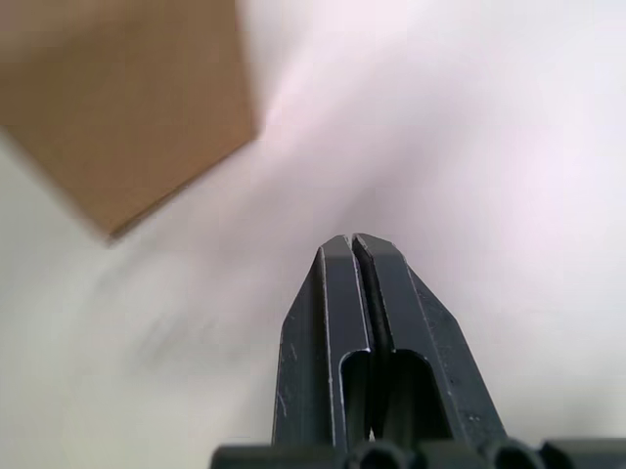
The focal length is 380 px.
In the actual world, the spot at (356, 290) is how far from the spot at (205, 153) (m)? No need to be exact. 0.08 m
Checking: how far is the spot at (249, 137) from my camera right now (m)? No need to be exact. 0.14 m
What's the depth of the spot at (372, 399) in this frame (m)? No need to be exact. 0.06 m
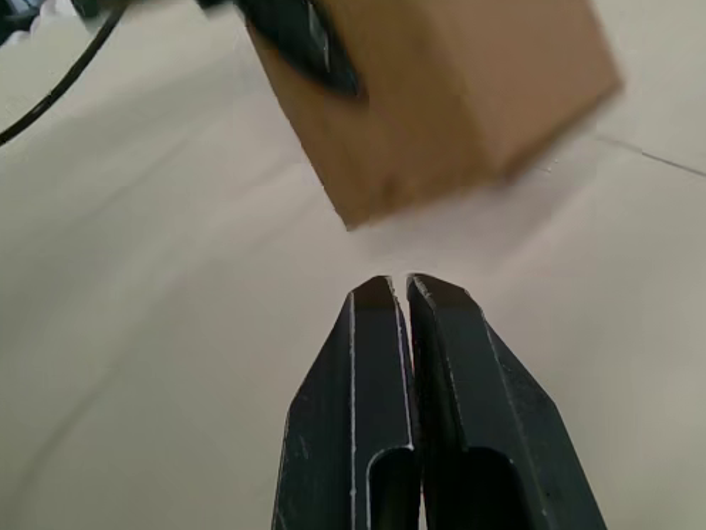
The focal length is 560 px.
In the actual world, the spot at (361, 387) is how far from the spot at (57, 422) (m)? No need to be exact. 0.24 m
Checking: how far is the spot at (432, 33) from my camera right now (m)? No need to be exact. 0.15 m
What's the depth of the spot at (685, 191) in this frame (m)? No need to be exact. 0.25 m
